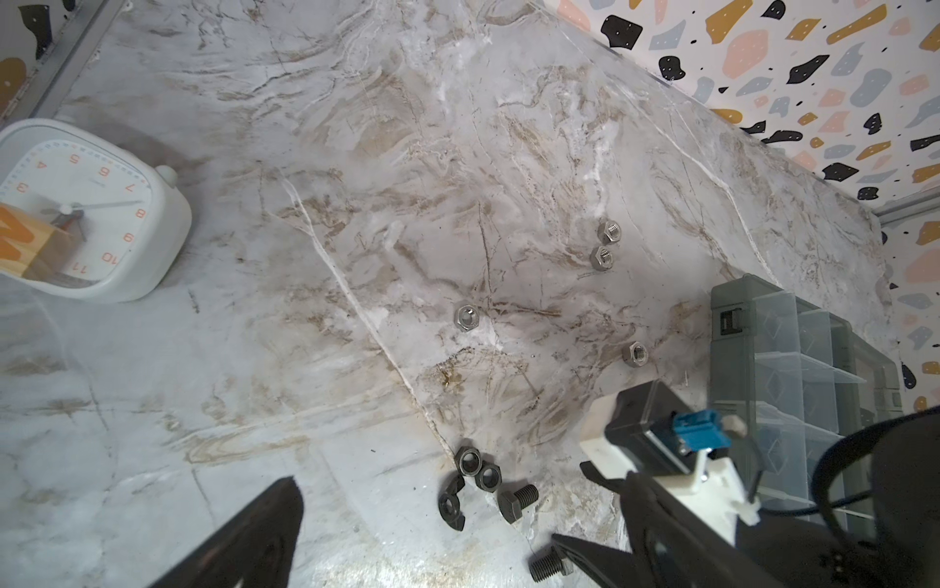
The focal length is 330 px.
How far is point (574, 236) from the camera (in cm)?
37.6
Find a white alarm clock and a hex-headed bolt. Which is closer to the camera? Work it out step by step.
White alarm clock: pixel (73, 178), depth ≈ 20.8 cm
Hex-headed bolt: pixel (514, 501), depth ≈ 27.4 cm
Compare the depths: 20.8 < 27.4
Closer: white alarm clock
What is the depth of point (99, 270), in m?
0.208
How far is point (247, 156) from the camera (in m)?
0.277
